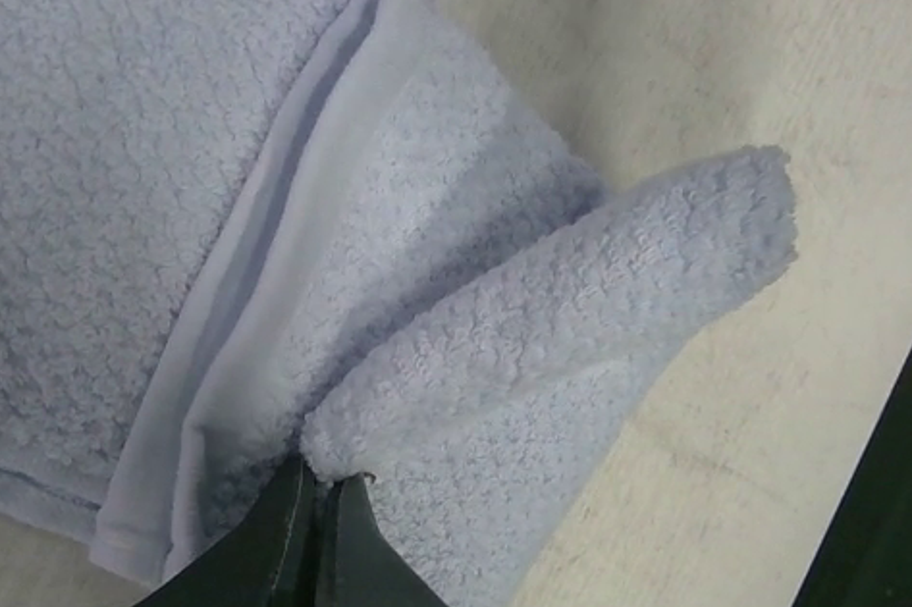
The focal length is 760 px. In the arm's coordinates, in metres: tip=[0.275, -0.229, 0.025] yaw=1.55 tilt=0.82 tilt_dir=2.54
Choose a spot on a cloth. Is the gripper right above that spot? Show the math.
Cloth: pixel (112, 205)
Spot straight below the gripper: (296, 469)
Gap right in the image ≈ -0.035 m
Gap up in the image ≈ 0.053 m
Image right, in the arm's axes = (cos(yaw), sin(yaw)) = (cos(1.55), sin(1.55)) = (0.021, 1.000)
Image up, in the arm's axes = (-sin(yaw), cos(yaw)) = (-1.000, 0.021)
Move = gap right × image right + gap up × image up = -0.035 × (0.021, 1.000) + 0.053 × (-1.000, 0.021) = (-0.054, -0.034) m
Target = tip + move = (0.275, -0.229) + (-0.054, -0.034) = (0.221, -0.263) m
Distance to move = √((-0.054)² + (-0.034)²) = 0.064 m
Lined up (within 0.02 m)? 0.064 ≥ 0.02, so no
